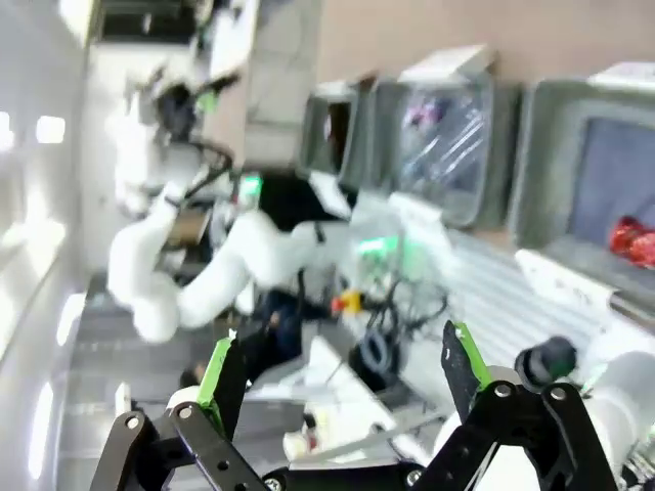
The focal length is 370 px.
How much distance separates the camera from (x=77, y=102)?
4087mm

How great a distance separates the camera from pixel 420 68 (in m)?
0.559

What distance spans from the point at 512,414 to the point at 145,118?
28.77 inches

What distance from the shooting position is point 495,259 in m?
0.703

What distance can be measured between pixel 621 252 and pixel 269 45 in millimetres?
2186

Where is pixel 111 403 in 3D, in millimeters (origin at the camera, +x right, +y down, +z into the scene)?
(-2078, 1452, 2993)

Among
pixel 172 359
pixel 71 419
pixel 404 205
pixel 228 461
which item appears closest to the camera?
pixel 228 461

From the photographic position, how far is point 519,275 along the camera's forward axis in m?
0.655

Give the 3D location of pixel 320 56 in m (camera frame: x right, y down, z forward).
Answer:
(-0.018, -0.588, 1.024)

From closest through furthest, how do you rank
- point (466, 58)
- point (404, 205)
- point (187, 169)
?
point (466, 58) < point (404, 205) < point (187, 169)

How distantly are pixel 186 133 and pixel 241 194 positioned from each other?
4.184 ft

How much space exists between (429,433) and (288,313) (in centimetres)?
155.6

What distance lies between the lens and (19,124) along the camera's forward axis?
7.280ft

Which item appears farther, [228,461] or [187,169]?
[187,169]

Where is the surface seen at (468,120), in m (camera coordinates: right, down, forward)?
(0.231, -0.217, 0.560)

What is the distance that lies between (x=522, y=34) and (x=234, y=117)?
1.645 m

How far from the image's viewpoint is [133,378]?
3353mm

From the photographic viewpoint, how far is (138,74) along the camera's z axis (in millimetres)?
4555

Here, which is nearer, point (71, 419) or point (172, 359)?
point (71, 419)

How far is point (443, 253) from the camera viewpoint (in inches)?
32.79

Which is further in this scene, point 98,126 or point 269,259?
point 98,126

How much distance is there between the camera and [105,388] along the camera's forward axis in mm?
3123

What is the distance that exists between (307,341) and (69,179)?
385.6 centimetres
